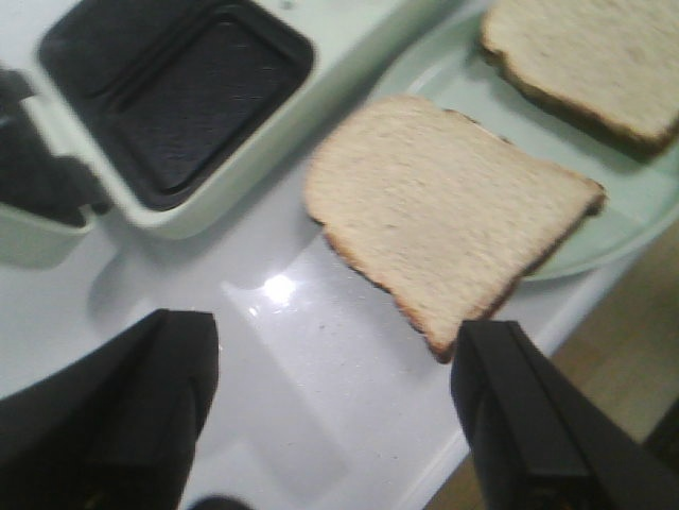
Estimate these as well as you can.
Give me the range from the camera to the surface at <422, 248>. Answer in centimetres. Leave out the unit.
26.3
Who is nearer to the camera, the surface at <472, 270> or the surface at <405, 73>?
surface at <472, 270>
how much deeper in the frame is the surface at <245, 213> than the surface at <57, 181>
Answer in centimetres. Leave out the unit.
8.1
